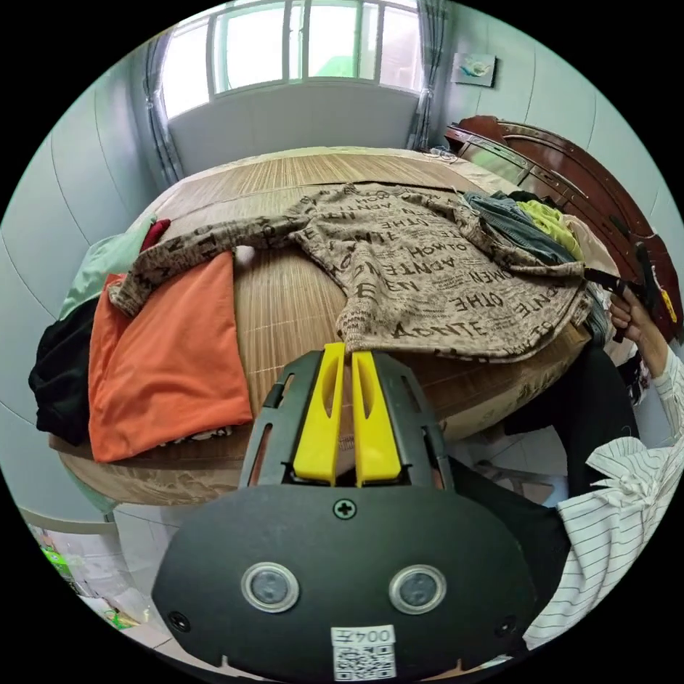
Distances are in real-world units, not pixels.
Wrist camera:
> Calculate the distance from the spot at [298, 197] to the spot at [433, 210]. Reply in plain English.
The estimated distance from the spot at [433, 210] to the spot at [298, 197] is 411 mm.
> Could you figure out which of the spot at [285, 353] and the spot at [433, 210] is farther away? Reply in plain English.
As for the spot at [285, 353] and the spot at [433, 210], the farther away is the spot at [433, 210].
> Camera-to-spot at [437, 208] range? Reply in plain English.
The camera's distance to the spot at [437, 208] comes out to 496 mm.
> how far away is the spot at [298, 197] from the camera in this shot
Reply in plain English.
Measured from the camera, the spot at [298, 197] is 543 mm away.
